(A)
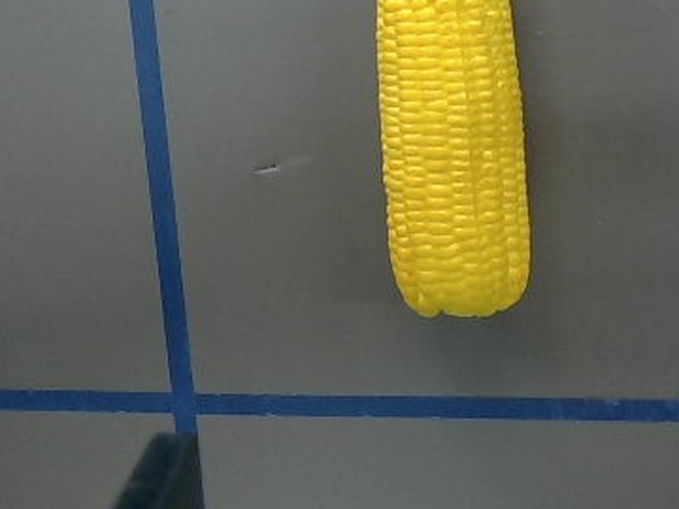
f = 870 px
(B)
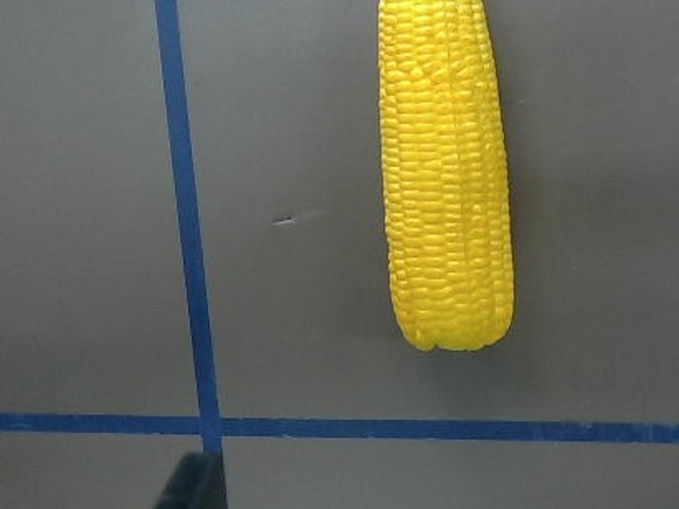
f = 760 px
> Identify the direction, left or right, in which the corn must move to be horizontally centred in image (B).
left
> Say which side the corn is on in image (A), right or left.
right
